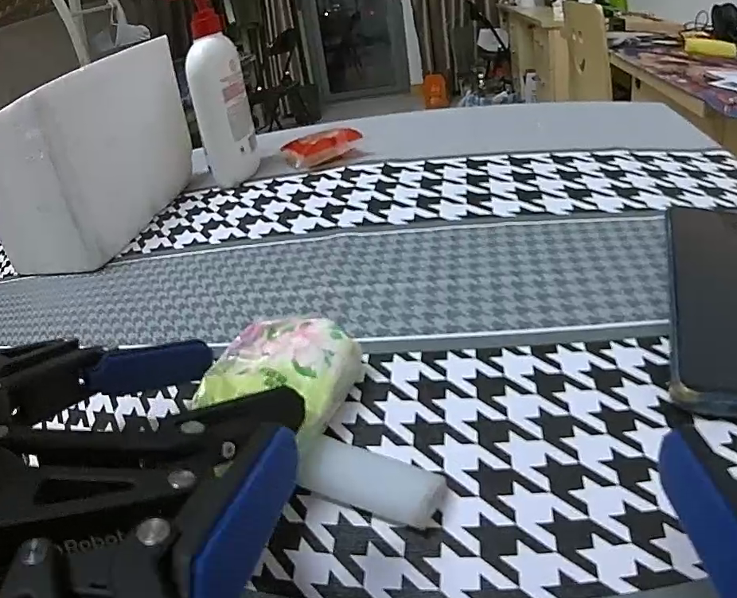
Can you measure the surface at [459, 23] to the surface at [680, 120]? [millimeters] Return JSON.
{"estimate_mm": 3327}
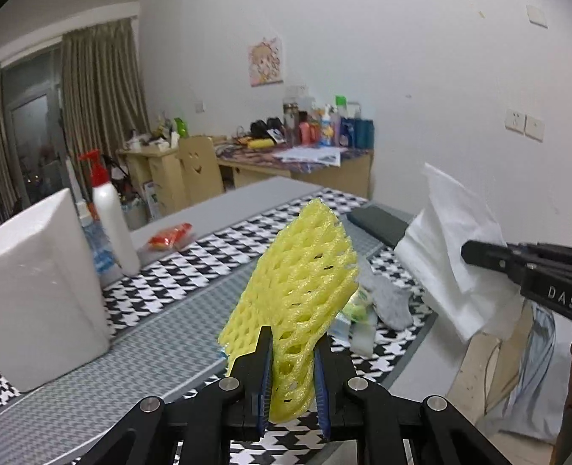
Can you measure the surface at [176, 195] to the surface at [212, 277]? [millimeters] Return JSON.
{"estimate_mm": 1624}
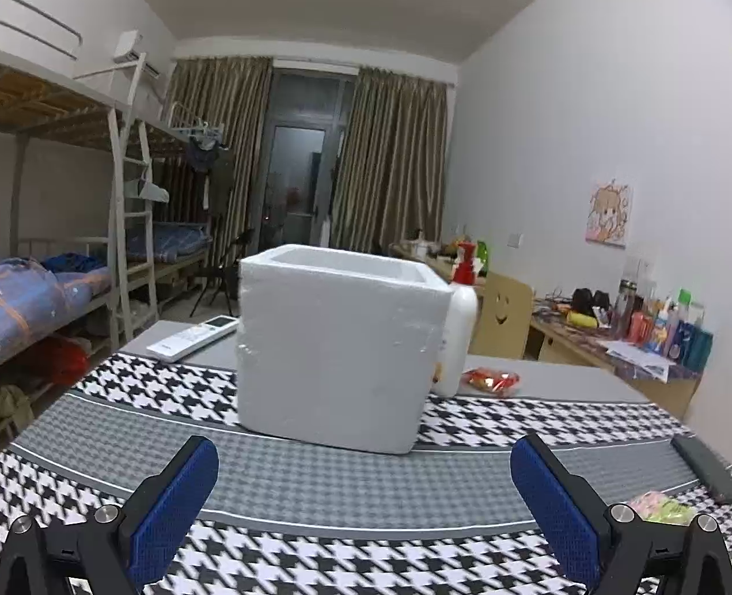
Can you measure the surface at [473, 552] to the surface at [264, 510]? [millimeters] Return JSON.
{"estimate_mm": 155}
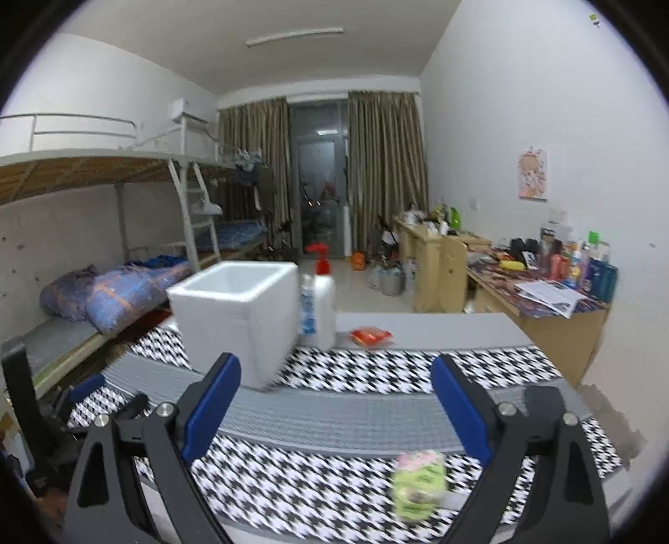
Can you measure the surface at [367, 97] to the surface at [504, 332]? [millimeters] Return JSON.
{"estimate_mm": 3944}
